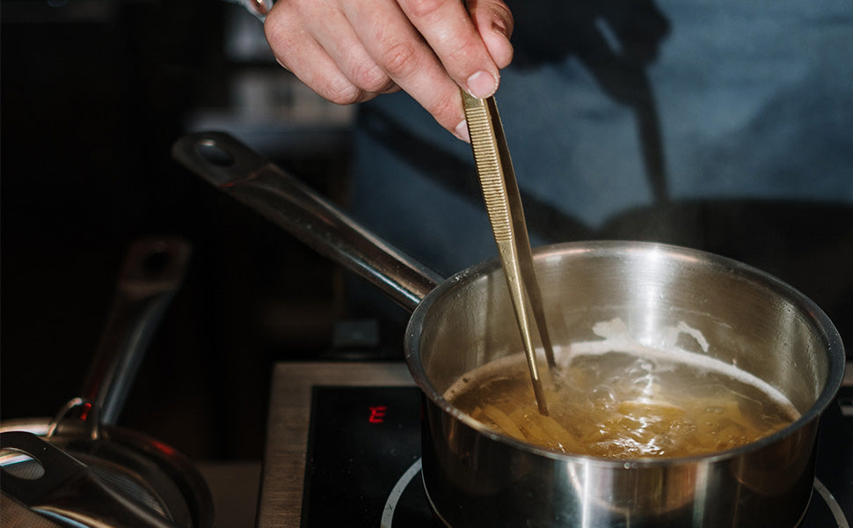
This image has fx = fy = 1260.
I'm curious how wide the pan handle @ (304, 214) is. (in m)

0.022

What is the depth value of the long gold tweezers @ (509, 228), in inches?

21.0

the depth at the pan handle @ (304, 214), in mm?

623

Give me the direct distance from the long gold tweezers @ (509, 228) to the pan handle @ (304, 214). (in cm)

13.1

